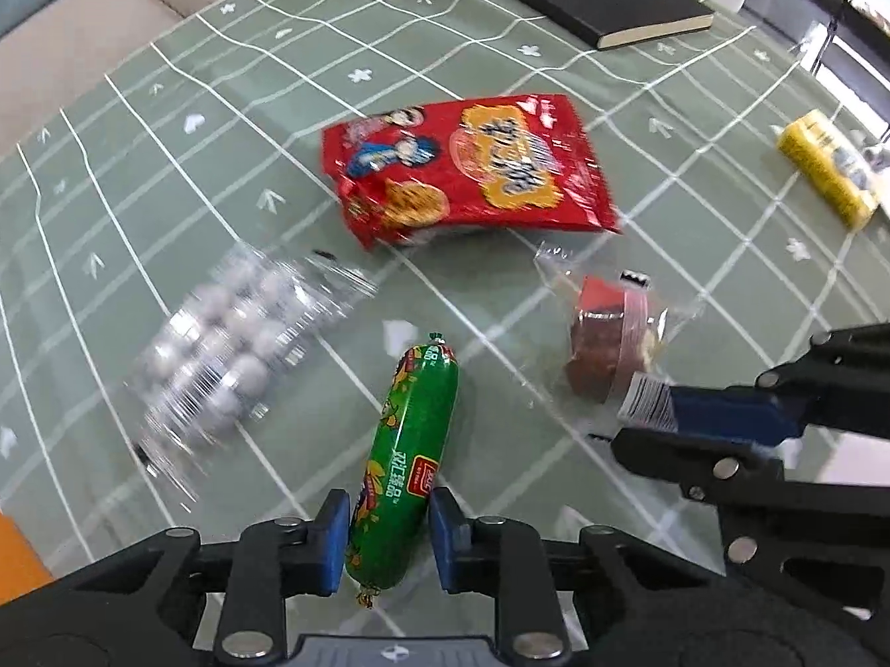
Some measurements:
From the image, the width of the green sausage is estimated at 2.1cm.
Measured point to point, the green sausage at pixel column 406, row 454 and the red snack bag at pixel column 469, row 169 are 11.7cm apart.
The green sausage is at a depth of 14.7cm.
